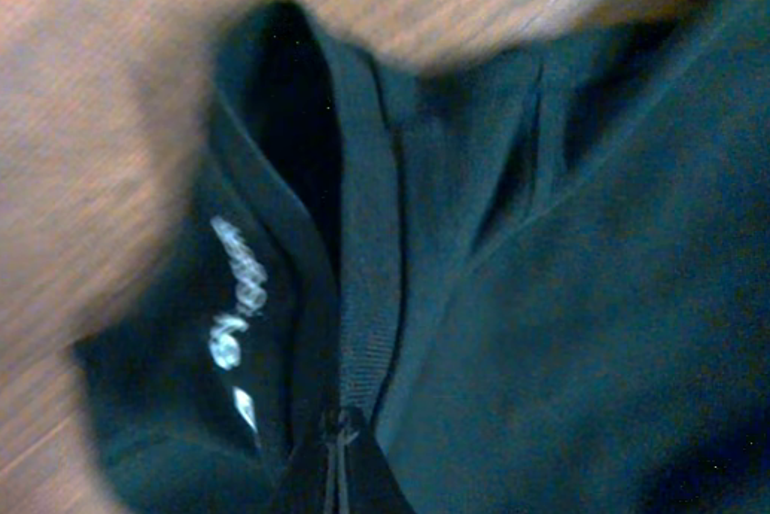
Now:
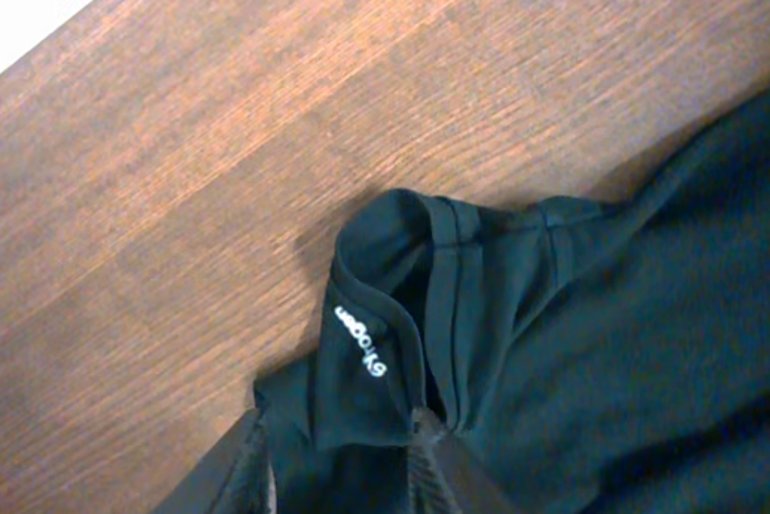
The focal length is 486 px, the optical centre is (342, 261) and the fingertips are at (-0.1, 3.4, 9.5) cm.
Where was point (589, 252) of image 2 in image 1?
[591, 144]
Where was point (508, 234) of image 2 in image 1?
[481, 98]
